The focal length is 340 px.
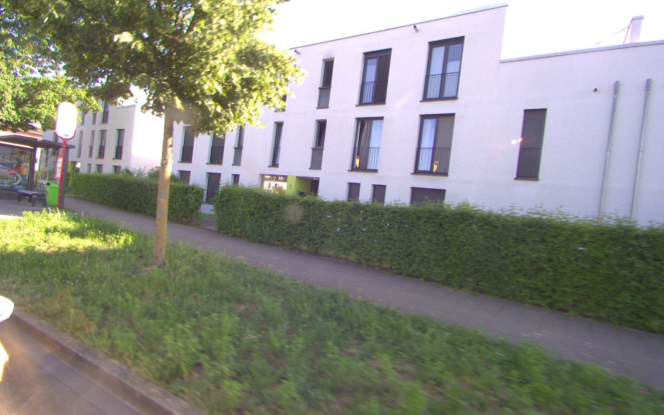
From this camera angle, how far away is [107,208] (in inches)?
619

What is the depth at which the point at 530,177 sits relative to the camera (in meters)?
11.8

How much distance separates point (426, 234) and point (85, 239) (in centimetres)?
765

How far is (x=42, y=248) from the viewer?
6339 mm

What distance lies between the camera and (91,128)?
30162 millimetres

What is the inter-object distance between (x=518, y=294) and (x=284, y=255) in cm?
522

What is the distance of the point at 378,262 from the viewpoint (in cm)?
822

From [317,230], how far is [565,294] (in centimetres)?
554

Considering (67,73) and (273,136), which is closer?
(67,73)

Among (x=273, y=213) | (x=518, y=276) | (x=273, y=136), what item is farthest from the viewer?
(x=273, y=136)

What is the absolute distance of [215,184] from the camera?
819 inches

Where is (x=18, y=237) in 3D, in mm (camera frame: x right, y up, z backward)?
(-6184, -388, -6692)

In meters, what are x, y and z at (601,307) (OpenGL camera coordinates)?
(4.44, -1.45, -5.66)

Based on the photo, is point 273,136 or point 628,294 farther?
point 273,136

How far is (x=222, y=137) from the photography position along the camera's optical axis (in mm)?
5515

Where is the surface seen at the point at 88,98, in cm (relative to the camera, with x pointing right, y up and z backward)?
(-348, 161, -484)

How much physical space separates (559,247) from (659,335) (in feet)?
5.91

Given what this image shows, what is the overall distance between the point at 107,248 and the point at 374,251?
18.7ft

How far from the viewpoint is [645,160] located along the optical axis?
999 centimetres

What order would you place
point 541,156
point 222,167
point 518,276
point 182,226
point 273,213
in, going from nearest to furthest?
point 518,276 < point 273,213 < point 541,156 < point 182,226 < point 222,167

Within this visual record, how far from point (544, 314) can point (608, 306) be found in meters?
0.98

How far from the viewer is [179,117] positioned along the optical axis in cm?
501

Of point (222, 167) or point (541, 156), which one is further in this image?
point (222, 167)
